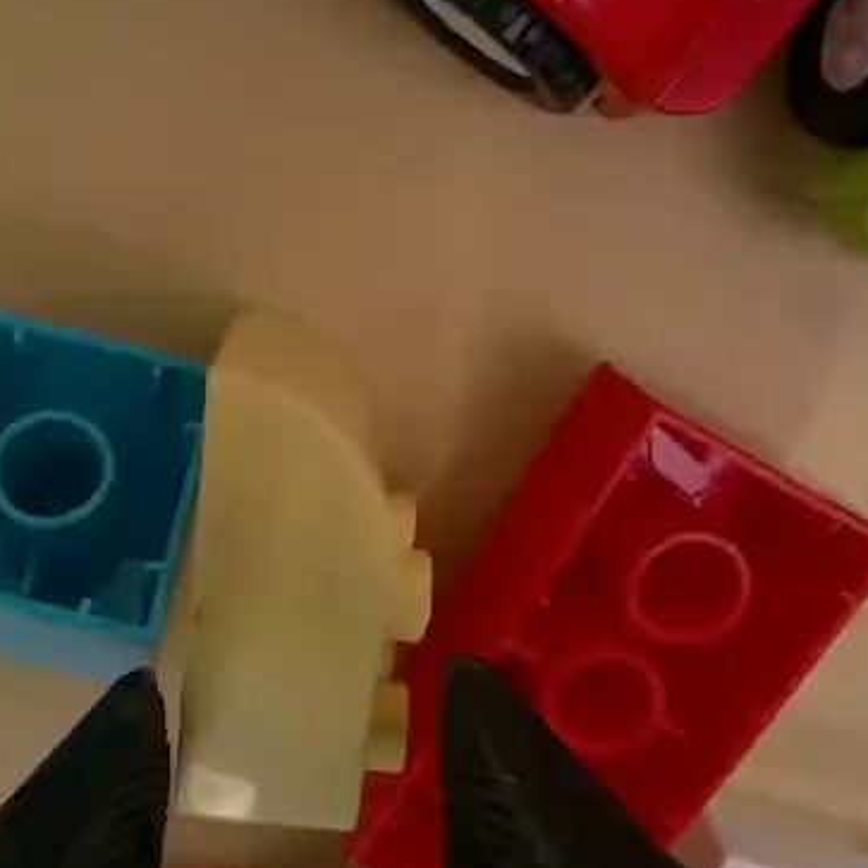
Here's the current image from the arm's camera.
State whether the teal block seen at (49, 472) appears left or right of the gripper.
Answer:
Left, that's it.
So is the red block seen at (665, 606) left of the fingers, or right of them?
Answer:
Should be right.
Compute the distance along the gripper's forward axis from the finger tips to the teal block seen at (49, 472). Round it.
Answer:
2 centimetres more.
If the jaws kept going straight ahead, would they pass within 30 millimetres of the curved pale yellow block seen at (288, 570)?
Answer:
Yes
